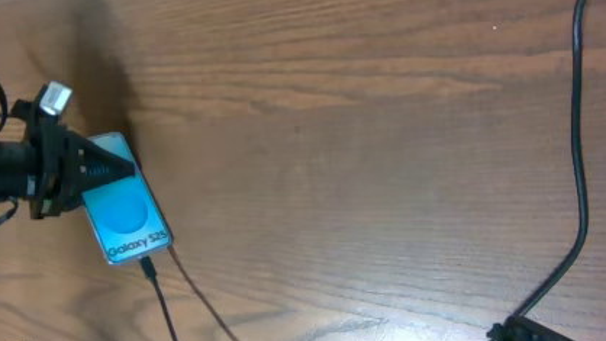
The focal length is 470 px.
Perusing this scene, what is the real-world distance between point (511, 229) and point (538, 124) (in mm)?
76

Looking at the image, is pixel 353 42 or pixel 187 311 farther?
pixel 187 311

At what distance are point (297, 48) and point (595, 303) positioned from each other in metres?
0.298

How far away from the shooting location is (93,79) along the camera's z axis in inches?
21.60

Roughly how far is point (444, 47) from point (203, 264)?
294 mm

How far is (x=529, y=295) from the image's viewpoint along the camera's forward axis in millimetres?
346

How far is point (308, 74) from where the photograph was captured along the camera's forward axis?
0.428 m

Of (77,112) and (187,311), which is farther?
(77,112)

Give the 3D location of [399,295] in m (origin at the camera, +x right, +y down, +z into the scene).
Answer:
(0.076, 0.100, 0.384)

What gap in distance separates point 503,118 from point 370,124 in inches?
3.84

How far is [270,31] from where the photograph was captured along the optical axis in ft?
1.467

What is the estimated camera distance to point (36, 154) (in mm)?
422

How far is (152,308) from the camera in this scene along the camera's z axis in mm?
493

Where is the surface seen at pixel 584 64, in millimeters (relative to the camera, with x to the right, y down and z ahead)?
(186, -70, 342)

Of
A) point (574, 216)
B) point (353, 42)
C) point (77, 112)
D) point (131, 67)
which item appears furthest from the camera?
point (77, 112)

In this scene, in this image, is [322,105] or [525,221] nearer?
[525,221]

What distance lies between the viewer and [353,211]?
40.4 centimetres

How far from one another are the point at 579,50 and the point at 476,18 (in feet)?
0.233

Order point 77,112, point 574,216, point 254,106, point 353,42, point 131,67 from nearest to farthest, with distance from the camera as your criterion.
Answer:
point 574,216 < point 353,42 < point 254,106 < point 131,67 < point 77,112

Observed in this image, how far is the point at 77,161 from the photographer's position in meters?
0.445

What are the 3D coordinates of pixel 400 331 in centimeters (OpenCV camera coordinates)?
(7.7, 12.9, 38.2)

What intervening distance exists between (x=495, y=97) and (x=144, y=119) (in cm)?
34.6

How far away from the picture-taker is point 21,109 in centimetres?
46.0
